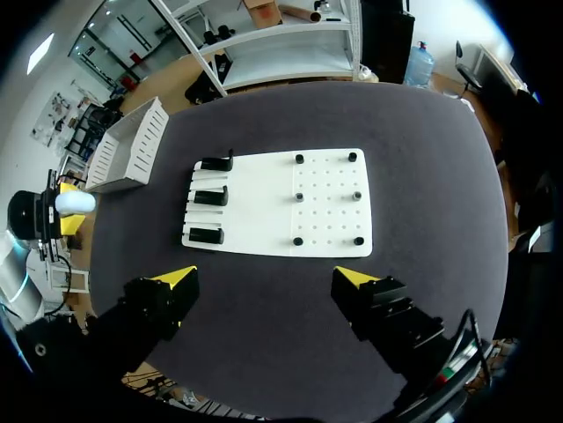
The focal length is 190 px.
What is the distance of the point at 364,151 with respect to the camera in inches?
10.20

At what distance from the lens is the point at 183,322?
0.262 metres

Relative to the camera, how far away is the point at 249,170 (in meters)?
0.295

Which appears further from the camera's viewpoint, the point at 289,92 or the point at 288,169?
the point at 289,92

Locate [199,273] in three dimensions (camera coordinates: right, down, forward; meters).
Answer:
(-0.118, 0.114, 0.279)

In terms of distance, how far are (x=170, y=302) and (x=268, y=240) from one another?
19.6cm

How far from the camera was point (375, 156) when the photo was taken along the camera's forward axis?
252 millimetres

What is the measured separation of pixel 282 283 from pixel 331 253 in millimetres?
78

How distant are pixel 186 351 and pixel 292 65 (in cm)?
173.7

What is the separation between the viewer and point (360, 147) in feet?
0.862

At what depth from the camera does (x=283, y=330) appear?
0.726 ft

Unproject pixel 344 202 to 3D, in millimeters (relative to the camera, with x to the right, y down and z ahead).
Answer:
(101, -4, 241)

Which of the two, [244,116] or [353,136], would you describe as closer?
[353,136]

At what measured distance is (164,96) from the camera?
197.2cm

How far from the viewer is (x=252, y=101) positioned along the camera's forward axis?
35.3 cm

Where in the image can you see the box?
[131, 147]

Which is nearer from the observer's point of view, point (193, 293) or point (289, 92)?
point (193, 293)

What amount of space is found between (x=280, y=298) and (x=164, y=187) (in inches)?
12.60
